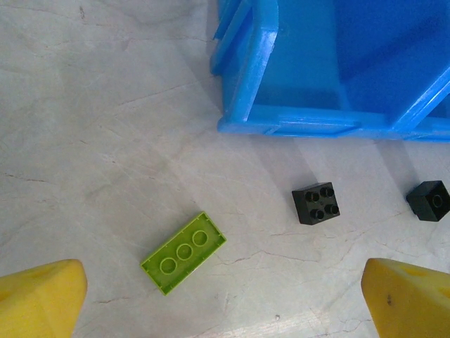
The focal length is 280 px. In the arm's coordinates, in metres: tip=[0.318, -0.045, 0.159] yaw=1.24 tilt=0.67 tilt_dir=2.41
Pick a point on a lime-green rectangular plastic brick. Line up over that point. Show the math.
Lime-green rectangular plastic brick: pixel (184, 252)
Spot straight below the gripper: (173, 240)
Gap right in the image: about 0.009 m
Gap up in the image: about -0.010 m
Image right, in the arm's axes = (cos(yaw), sin(yaw)) = (cos(1.24), sin(1.24)) = (0.325, 0.946)
Image up, in the arm's axes = (-sin(yaw), cos(yaw)) = (-0.946, 0.325)
Move = gap right * image right + gap up * image up = 0.009 * (0.325, 0.946) + (-0.010) * (-0.946, 0.325) = (0.012, 0.005) m
Target = tip + move = (0.318, -0.045) + (0.012, 0.005) = (0.330, -0.040) m
Distance to move = sqrt(0.012^2 + 0.005^2) = 0.013 m
Lined up to begin with (within 0.02 m)? 0.013 < 0.02, so yes
